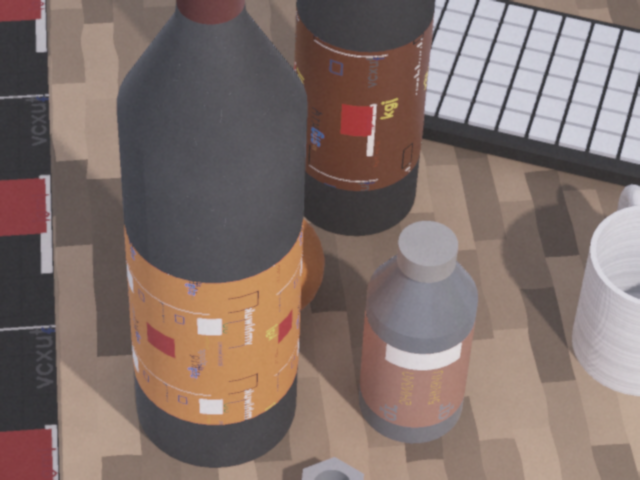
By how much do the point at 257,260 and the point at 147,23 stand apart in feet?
1.269

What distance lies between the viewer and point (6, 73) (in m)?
2.356

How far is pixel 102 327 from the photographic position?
1.103 metres

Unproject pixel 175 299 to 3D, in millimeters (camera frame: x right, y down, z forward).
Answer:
(-70, 29, 940)

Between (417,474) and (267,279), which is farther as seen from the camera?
(417,474)

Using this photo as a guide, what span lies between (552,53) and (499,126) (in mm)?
79

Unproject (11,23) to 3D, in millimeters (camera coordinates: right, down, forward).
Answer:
(-382, -268, 2413)

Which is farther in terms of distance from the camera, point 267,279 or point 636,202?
point 636,202

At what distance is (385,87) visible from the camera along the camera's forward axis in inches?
41.86

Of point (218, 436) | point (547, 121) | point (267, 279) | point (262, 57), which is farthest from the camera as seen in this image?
point (547, 121)

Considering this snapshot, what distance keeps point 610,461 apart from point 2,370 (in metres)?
1.124

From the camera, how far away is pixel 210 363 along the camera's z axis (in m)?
0.973

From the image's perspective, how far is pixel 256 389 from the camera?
100.0 cm

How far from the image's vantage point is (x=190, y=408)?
100.5 centimetres

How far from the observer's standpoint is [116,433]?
41.57 inches

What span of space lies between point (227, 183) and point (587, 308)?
27.6cm

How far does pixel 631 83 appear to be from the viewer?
1222 mm
